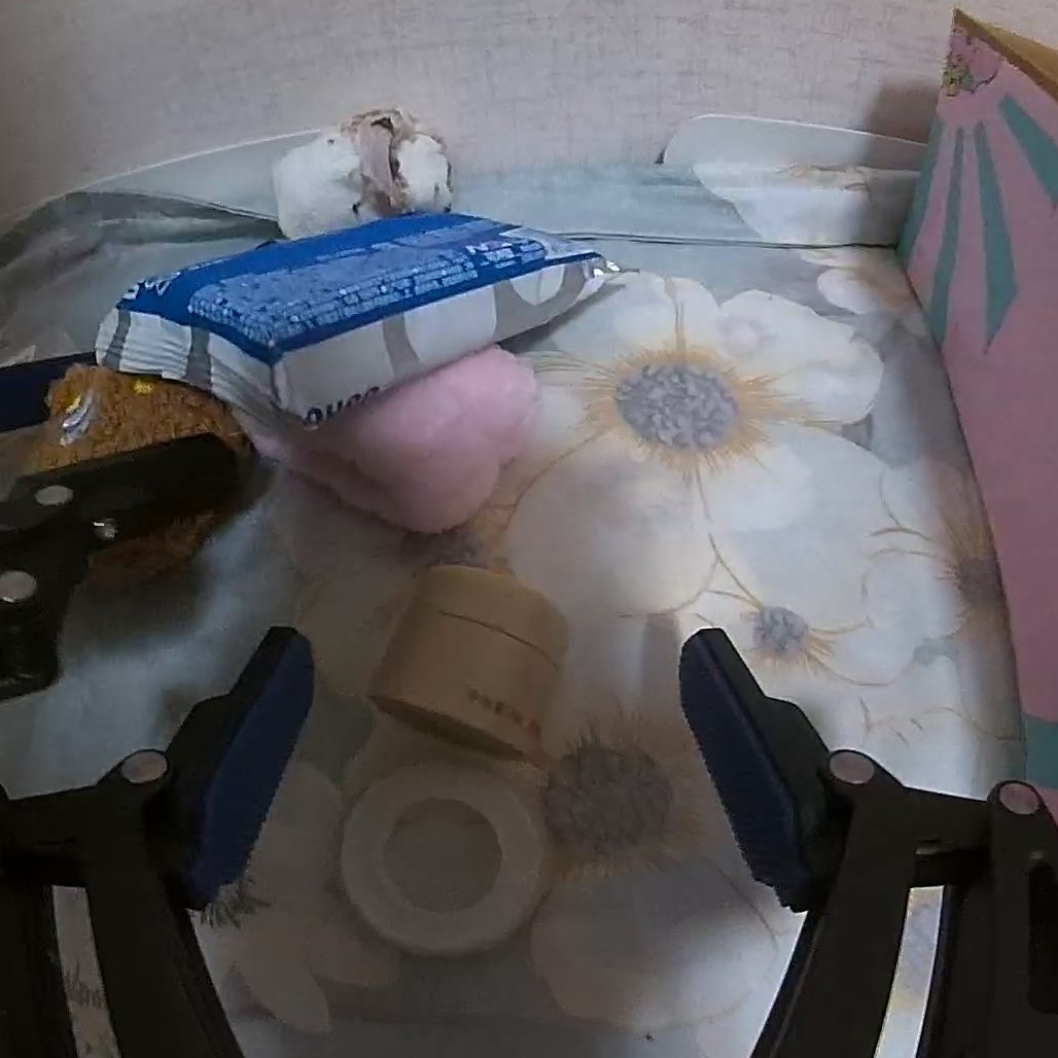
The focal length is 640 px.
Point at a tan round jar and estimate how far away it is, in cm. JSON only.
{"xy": [473, 660], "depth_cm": 10.1}
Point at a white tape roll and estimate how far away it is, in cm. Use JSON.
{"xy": [443, 855], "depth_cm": 10.5}
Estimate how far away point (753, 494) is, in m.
0.14
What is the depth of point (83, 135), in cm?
19.7
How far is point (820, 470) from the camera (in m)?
0.14
